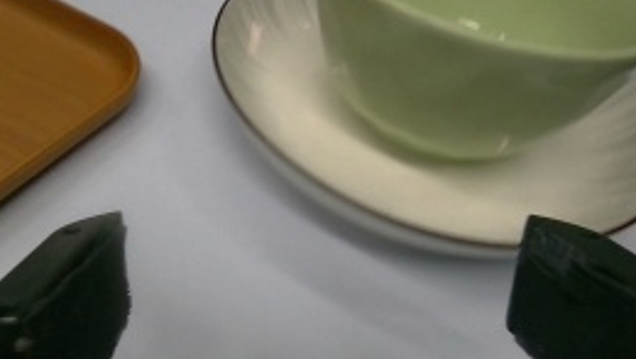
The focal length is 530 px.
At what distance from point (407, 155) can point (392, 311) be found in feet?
0.22

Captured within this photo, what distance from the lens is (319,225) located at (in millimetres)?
195

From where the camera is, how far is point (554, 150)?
233 mm

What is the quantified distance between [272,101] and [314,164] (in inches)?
1.45

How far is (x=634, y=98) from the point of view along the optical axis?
238mm

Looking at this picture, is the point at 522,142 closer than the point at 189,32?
Yes

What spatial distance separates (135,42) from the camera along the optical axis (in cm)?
24.8

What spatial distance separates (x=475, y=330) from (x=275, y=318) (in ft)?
0.22

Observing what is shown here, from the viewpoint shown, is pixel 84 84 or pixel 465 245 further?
pixel 84 84

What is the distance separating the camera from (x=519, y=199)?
21.3 cm

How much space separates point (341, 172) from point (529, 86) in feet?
0.23

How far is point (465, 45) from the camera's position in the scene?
156mm

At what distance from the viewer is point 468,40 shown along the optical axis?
0.15 m

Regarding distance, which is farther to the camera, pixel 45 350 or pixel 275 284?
pixel 275 284

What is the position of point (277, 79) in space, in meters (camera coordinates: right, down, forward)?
(-0.018, -0.043, 0.234)

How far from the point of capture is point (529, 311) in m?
0.09

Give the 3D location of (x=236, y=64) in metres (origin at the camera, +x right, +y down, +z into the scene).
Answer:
(-0.033, -0.046, 0.215)

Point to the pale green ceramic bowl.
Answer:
(495,32)
